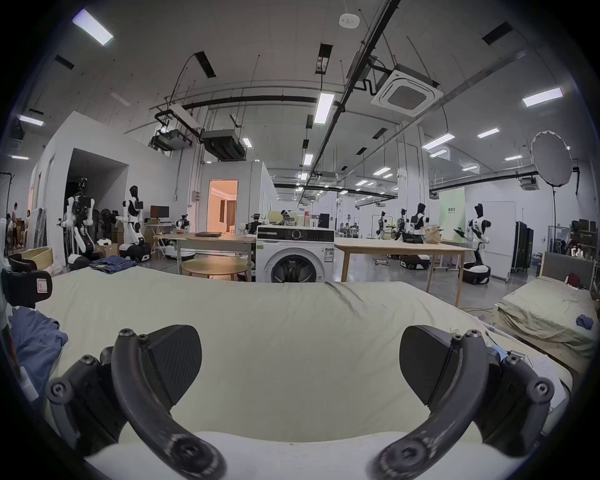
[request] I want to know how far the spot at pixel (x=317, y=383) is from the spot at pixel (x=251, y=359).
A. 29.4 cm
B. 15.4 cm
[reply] B.
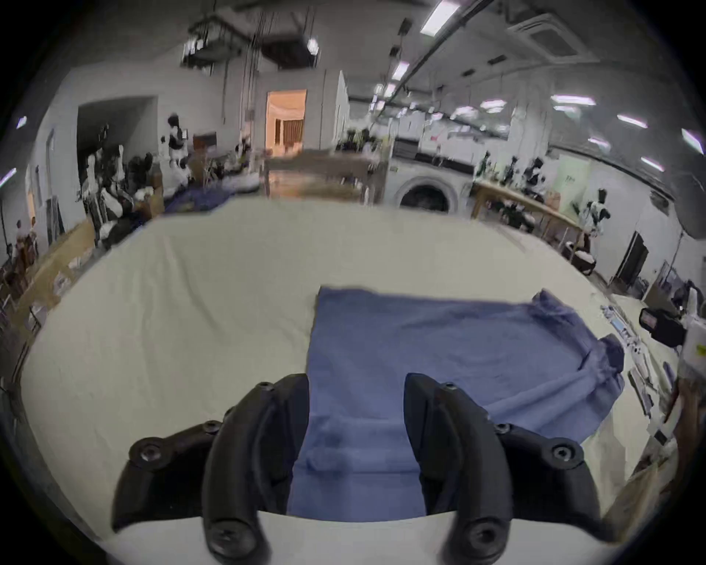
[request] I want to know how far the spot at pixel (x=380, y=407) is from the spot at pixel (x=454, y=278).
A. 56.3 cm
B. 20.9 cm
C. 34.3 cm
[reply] C.
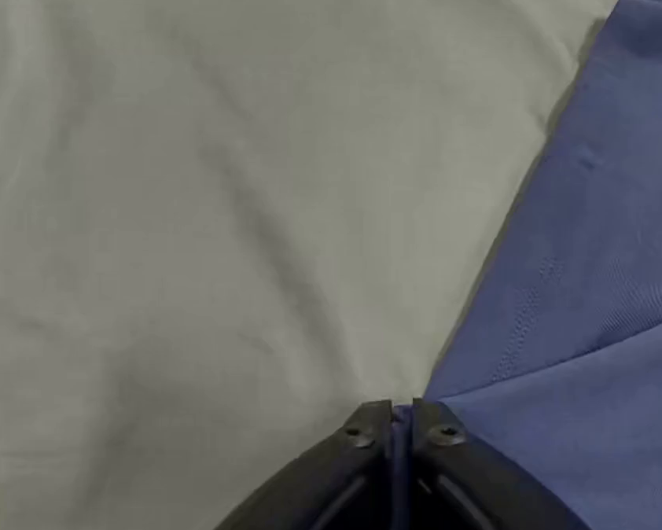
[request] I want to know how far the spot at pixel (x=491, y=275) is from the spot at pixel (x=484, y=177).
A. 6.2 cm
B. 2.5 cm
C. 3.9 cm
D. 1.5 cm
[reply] C.
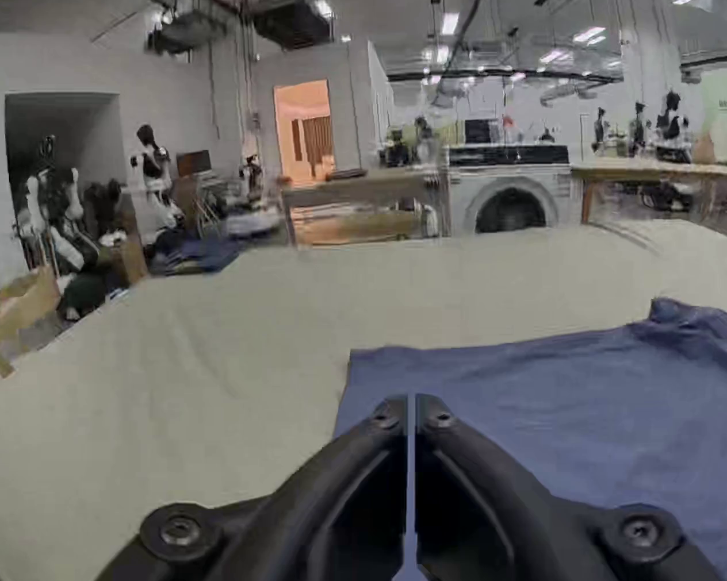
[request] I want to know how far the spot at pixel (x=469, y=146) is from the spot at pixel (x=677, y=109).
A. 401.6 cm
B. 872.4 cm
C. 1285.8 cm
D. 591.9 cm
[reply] A.
